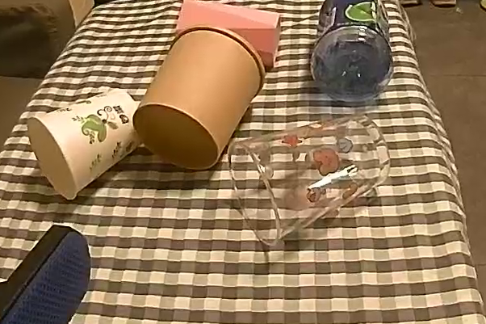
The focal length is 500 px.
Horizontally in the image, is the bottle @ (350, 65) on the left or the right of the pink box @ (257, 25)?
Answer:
right
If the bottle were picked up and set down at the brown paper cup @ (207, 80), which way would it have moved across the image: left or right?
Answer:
left
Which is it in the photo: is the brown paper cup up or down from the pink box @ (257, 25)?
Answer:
down
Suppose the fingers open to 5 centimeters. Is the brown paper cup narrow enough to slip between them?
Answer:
no
